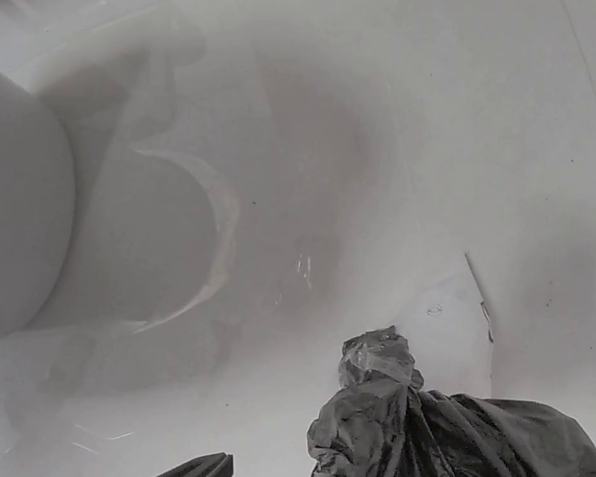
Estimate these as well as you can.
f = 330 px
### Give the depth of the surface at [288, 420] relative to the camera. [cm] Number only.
19.9

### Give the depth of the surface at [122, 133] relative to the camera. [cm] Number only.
22.5

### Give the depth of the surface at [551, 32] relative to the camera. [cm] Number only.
21.3

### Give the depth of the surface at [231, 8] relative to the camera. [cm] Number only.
22.9

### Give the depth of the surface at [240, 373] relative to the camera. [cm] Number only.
20.4

